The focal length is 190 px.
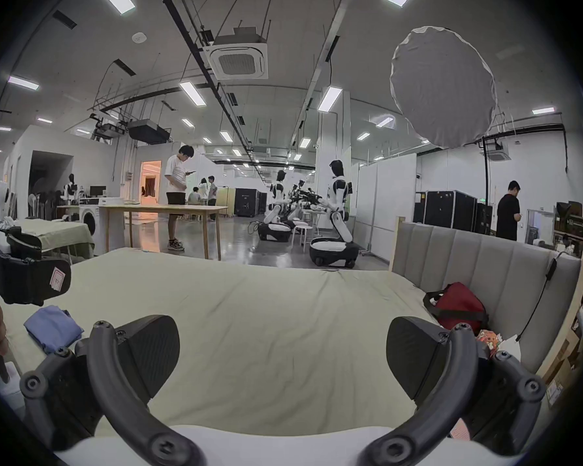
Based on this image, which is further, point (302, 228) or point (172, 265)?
point (302, 228)

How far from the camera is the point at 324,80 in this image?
446.3cm

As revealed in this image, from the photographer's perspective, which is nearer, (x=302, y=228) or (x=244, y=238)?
(x=302, y=228)

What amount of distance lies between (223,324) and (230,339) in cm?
7.2

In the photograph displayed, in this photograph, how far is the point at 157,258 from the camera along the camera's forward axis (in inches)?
38.59

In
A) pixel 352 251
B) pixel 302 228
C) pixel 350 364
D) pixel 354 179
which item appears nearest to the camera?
pixel 350 364

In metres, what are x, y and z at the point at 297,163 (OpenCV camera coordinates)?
(0.296, -3.056, 7.791)

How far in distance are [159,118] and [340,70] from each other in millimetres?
6767

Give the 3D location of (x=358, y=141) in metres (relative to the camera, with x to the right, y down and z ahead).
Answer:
(2.938, -3.951, 7.122)

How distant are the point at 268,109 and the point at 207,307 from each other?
306.05 inches

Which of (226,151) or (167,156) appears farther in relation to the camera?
(226,151)

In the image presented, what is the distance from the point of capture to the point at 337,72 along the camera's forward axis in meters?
3.94

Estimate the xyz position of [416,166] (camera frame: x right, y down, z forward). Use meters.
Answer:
(1.803, -0.948, 2.176)

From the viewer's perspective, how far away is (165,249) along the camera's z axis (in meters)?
2.69

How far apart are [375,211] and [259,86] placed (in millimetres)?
5730

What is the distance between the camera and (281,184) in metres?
3.81

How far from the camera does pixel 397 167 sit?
8.420 ft

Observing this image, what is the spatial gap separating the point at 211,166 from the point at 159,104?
11.928ft

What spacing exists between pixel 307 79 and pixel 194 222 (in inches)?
238.90

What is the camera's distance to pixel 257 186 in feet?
25.03

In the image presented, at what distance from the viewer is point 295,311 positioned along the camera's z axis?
0.63 metres

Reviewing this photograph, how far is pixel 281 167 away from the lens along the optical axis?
305.62 inches

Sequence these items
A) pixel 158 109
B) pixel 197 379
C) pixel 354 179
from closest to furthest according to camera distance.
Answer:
pixel 197 379 → pixel 354 179 → pixel 158 109
